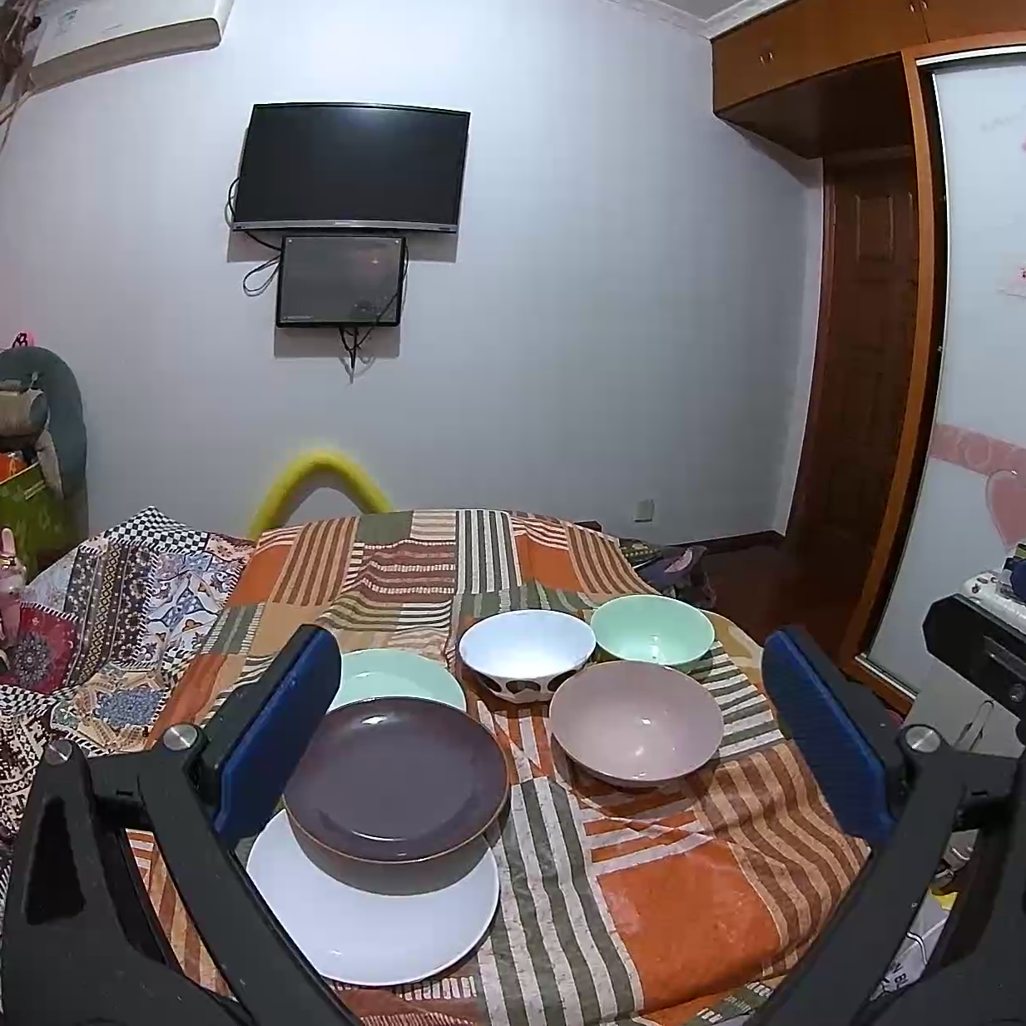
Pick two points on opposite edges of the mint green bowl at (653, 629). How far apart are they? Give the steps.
Physical size ≈ 15.0 cm
Edges: (590, 617), (715, 642)
Size in pixels = √((715 - 590)² + (642 - 617)²) = 127 px
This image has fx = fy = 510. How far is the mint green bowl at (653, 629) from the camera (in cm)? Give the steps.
Distance = focal length · physical size / size in pixels = 510 · 15.0 / 127 = 60.2 cm
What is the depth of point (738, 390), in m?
2.185
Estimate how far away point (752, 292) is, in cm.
206.8
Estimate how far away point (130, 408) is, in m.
1.236
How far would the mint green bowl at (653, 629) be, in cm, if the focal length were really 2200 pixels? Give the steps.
Distance = focal length · physical size / size in pixels = 2200 · 15.0 / 127 = 259.8 cm
